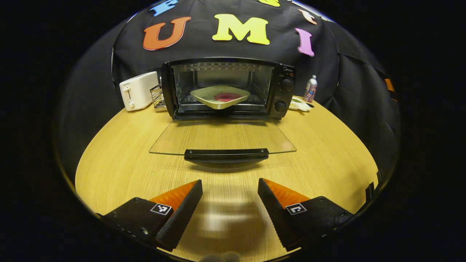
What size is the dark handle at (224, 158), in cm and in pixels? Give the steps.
Actual span ≈ 13.1 cm
Edge pixels: (184, 159), (267, 158)
Apparent span = √((267 − 184)² + (159 − 158)²) = 83 px
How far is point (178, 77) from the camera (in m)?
0.254
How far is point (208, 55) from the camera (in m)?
0.472
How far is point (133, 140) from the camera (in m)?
0.233
